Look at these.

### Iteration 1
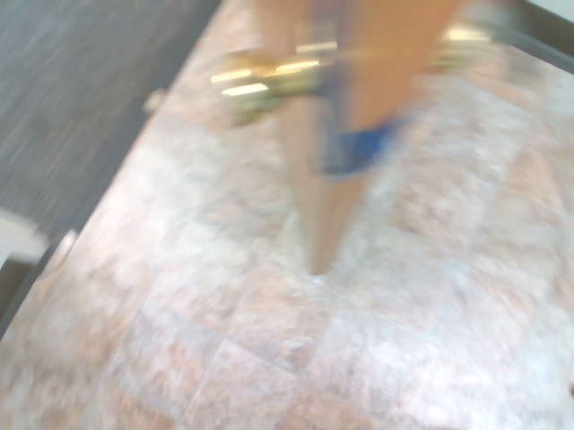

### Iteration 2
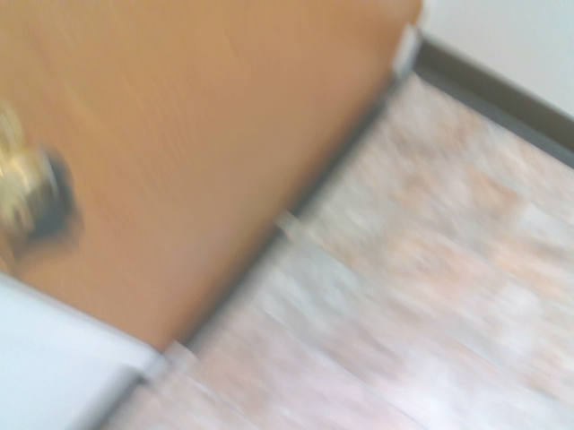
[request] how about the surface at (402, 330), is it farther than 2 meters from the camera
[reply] Nope
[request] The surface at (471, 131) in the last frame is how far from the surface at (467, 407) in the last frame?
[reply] Just about 0.62 meters.
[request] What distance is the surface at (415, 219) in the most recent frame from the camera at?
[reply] That's 1.23 meters.
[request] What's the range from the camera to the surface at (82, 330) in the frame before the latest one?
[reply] About 1.18 meters.
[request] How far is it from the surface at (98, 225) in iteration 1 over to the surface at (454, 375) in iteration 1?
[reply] My estimate is 0.84 meters.
